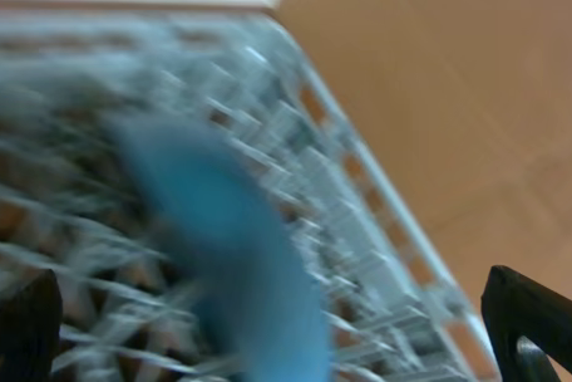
How far away from the fingertips is the dishwasher rack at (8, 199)? -> 0.282m
